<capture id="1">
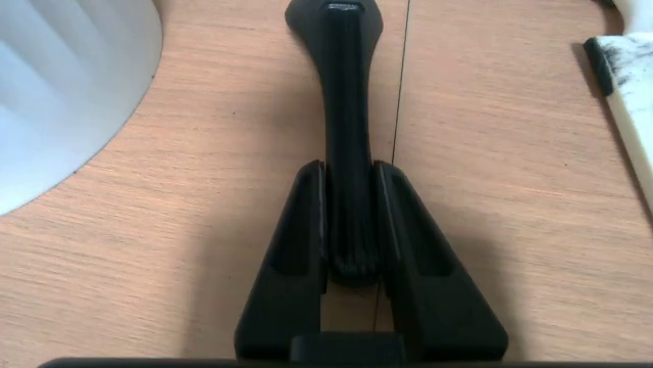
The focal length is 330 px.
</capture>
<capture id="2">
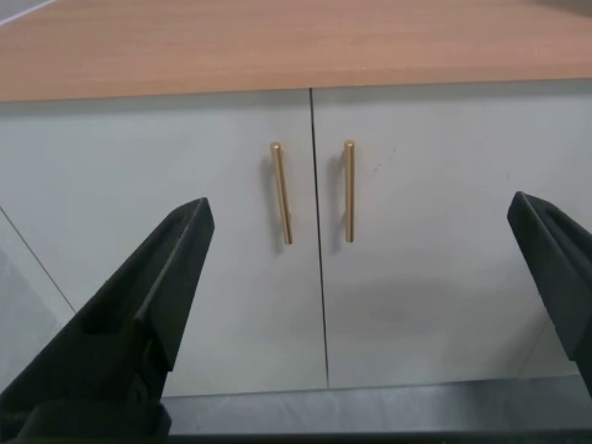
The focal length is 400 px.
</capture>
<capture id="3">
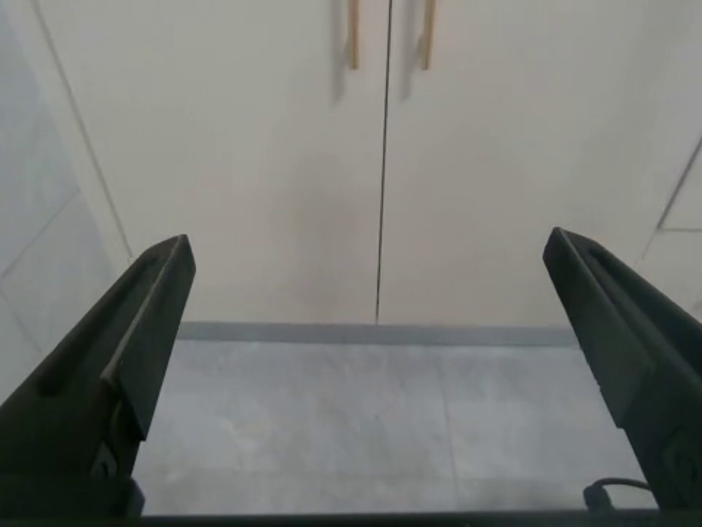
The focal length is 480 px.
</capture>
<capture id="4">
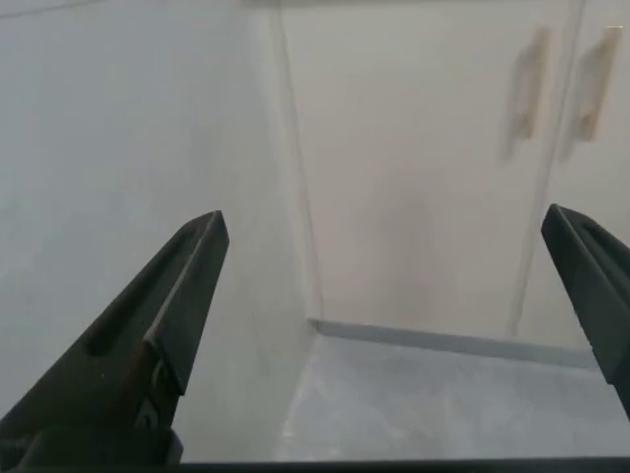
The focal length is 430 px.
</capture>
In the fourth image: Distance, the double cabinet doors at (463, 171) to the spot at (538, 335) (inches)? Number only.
14.6
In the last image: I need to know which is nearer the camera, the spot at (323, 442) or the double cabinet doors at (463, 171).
double cabinet doors at (463, 171)
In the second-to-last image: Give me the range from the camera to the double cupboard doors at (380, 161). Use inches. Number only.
23.0
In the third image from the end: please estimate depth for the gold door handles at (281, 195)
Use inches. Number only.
17.3
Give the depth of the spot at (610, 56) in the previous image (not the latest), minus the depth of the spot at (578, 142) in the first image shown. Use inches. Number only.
14.7
